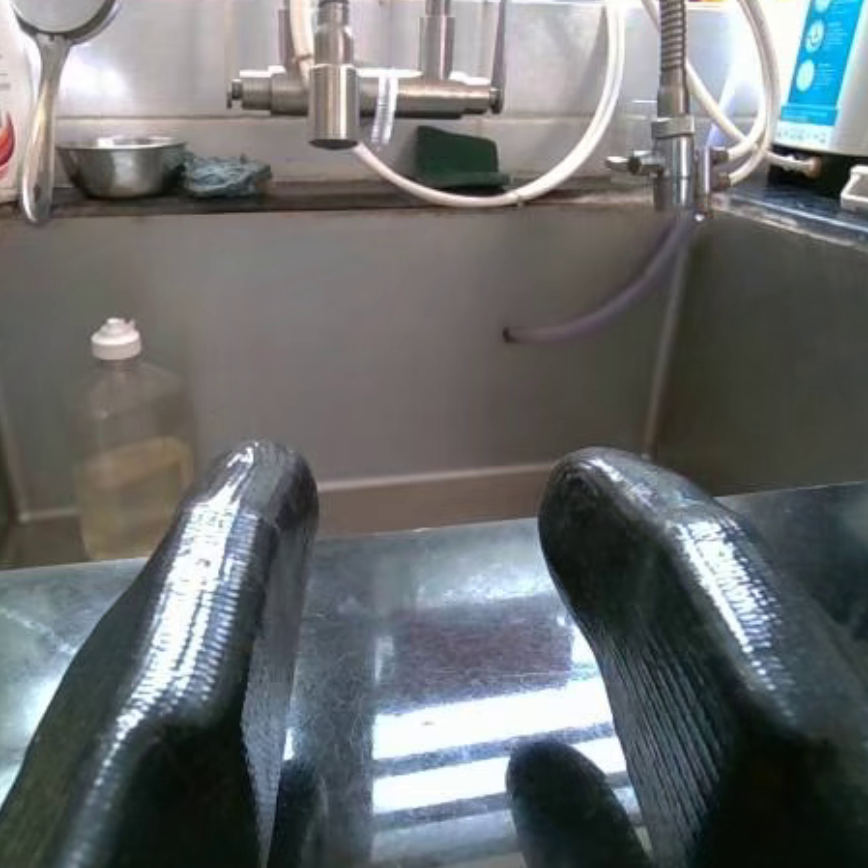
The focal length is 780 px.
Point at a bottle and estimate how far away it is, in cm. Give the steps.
Location: (136, 459)
Edge pixels: (82, 438), (190, 438)
Size in pixels = 190 - 82 = 108 px
True size: about 7.0 cm
Depth = focal length * true size / size in pixels = 780 * 7.0 / 108 = 50.6 cm
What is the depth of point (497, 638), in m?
0.118
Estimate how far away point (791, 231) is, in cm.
48.3
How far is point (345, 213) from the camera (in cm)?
53.0
